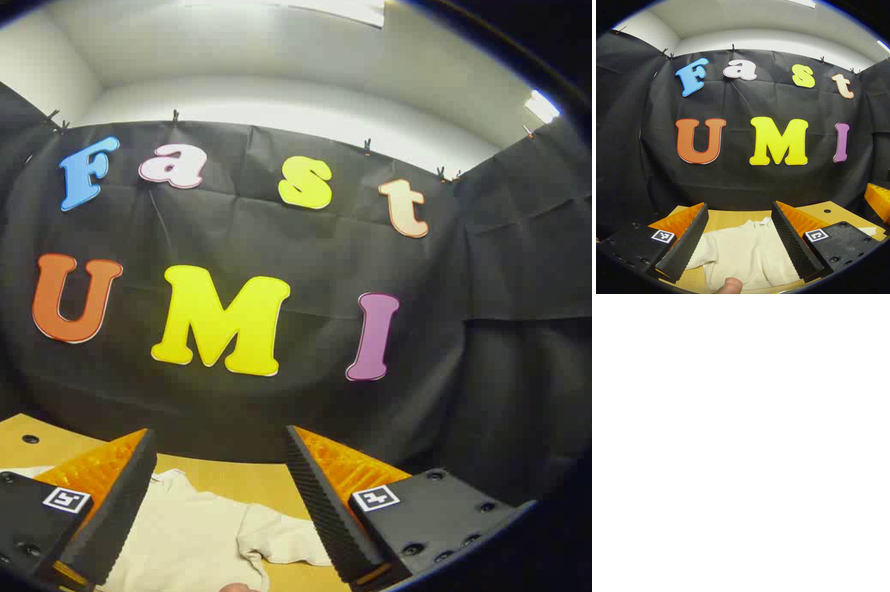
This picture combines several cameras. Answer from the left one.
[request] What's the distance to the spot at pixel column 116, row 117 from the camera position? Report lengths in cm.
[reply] 80.7 centimeters
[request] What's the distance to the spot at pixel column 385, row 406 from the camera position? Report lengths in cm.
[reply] 83.6 centimeters
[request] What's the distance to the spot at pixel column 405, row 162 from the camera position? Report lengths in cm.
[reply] 125.0 centimeters
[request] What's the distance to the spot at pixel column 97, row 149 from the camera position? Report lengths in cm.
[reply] 71.9 centimeters
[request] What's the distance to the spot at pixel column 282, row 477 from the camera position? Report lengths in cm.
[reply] 64.4 centimeters
